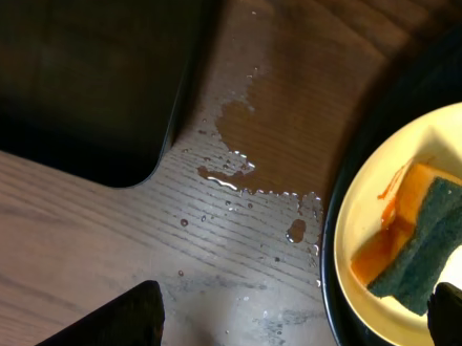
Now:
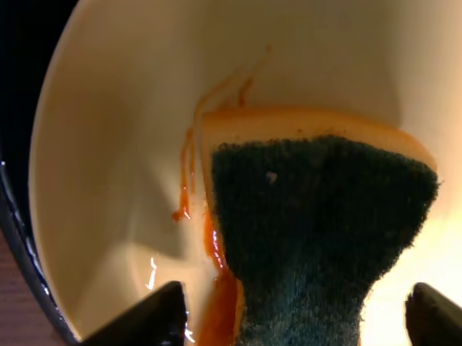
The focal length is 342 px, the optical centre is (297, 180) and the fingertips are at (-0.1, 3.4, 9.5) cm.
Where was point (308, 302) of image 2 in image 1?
[428, 247]
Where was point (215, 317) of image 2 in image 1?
[376, 246]
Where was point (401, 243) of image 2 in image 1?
out of view
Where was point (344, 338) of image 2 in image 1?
[440, 263]
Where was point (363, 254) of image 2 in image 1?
out of view
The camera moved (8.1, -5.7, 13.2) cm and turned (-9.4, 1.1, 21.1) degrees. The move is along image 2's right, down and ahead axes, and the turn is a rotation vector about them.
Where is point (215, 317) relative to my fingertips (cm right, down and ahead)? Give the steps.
In image 1: (376, 246)
Lens distortion: small
With the camera's turn undone = (376, 246) rotated by (9.4, -1.1, -21.1) degrees = (376, 159)
Parallax in x = 376 − 215 = 161 px
Pixels from centre = 376 − 297 = 79 px
Depth = (focal length × move right − pixels from centre × move ahead) / parallax = (342 × 8.1 − 79 × 13.2) / 161 = (2770.2 − 1042.8) / 161 = 1727.4 / 161 = 10.7 cm
Right of the camera = (x − centre x) × depth / focal length = (215 − 297) × 10.7 / 342 = -2.6 cm
Down from the camera = (y − centre y) × depth / focal length = (317 − 180) × 10.7 / 342 = 4.3 cm
Offset = (right, down, depth) − fingertips = (-2.6, 4.3, 10.7) − (-0.1, 3.4, 9.5) = (-2.5, 0.9, 1.2) cm
Between the fingers? maybe
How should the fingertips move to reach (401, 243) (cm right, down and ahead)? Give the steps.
In image 1: out of view, so can't triangulate
Depth ≈ 7.6 cm
Right of the camera = (x − centre x) × depth / focal length = (401 − 297) × 7.6 / 342 = 2.3 cm
Down from the camera = (y − centre y) × depth / focal length = (243 − 180) × 7.6 / 342 = 1.4 cm
Offset = (right, down, depth) − fingertips = (2.3, 1.4, 7.6) − (-0.1, 3.4, 9.5) = (2.4, -2.0, -1.9) cm
Between the fingers? no
